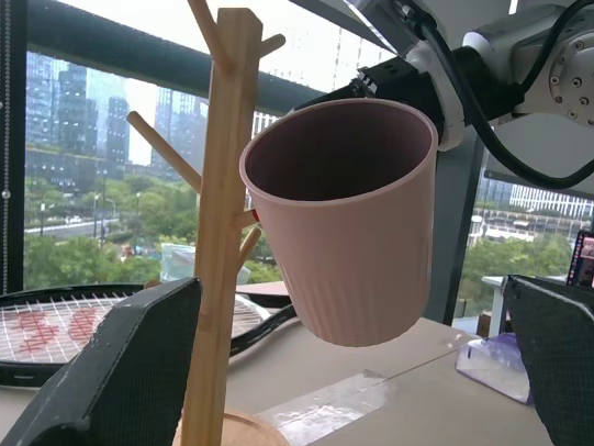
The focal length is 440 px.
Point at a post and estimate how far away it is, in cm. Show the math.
Pixel: (232, 90)
Endpoints: (199, 236), (239, 241)
Apparent span = √((239 − 199)² + (241 − 236)²) = 40 px
Real span ≈ 2.1 cm
Distance = focal length × real span / apparent span = 440 × 2.1 / 40 = 23.1 cm
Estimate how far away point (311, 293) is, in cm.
18.5
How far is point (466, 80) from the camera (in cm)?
23.3
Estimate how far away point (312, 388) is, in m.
0.42
